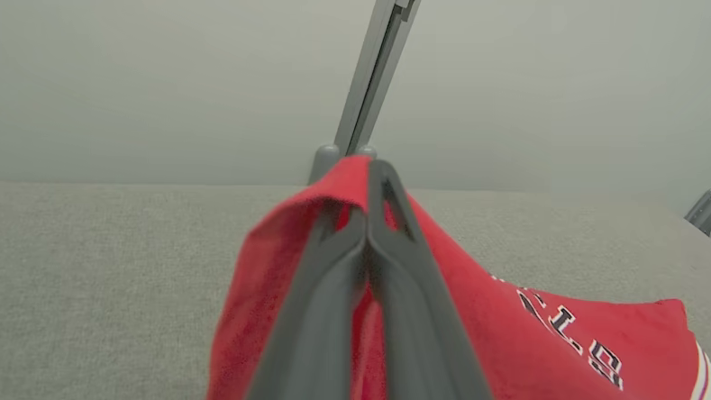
Q: What's the z-distance of the surface at (36, 395) from the camera? A rough figure will do. Use a full sentence.
A: The z-distance from the camera to the surface at (36, 395) is 24 cm.
Q: Estimate the distance between the camera and the surface at (197, 233). A rough figure will do. Use a full sentence.
A: Seen from the camera, the surface at (197, 233) lies at a depth of 36 cm.
Q: From where the camera stands, is the surface at (497, 163) or the surface at (105, 199) closer? Use a full sentence.
A: Of the two, the surface at (497, 163) and the surface at (105, 199), the one nearest the camera is the surface at (105, 199).
Q: Which is farther away in this picture, the surface at (458, 22) or the surface at (624, 113)? Use a full sentence.
A: Of the surface at (458, 22) and the surface at (624, 113), the one farther from the camera is the surface at (624, 113).
Q: How far back from the lens is the surface at (497, 158)? A rough figure will do. Use a full sentence.
A: The distance from the camera to the surface at (497, 158) is 85 cm.
Q: How far do you reckon the surface at (458, 22) is from the surface at (497, 158)? A rough figure will do. Use a full sentence.
A: The Euclidean distance from the surface at (458, 22) to the surface at (497, 158) measures 31 cm.
